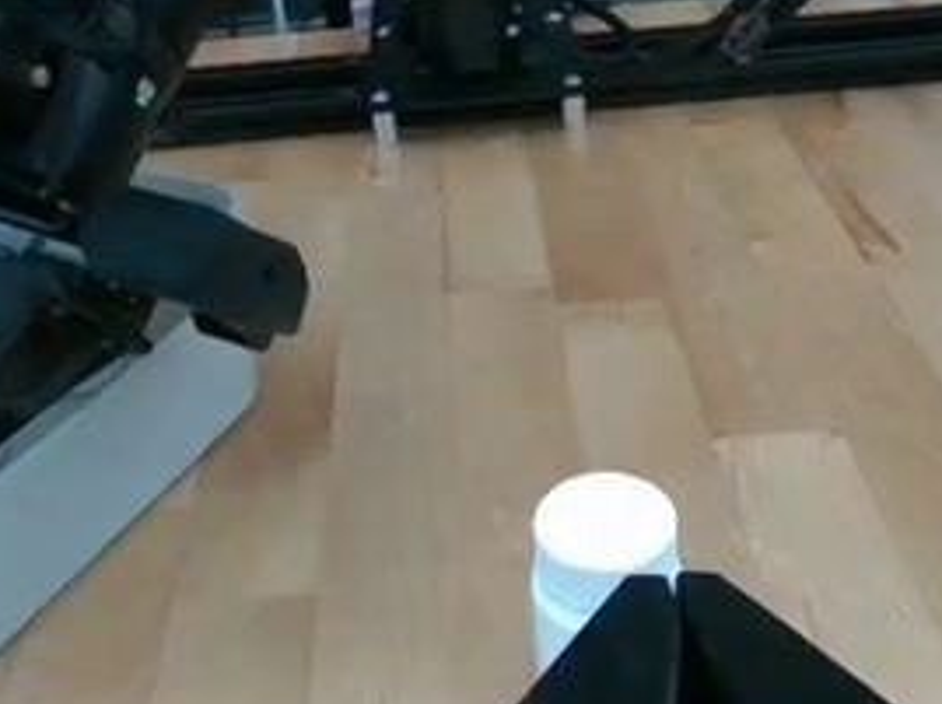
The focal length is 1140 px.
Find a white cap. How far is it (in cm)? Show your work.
Pixel: (604, 527)
Endpoints: (537, 542), (677, 542)
Size in pixels = 677 - 537 = 140 px
Physical size ≈ 3.4 cm
Depth = focal length · physical size / size in pixels = 1140 · 3.4 / 140 = 27.7 cm
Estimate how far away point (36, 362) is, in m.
0.326
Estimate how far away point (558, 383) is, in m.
0.443
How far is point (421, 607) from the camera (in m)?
0.356
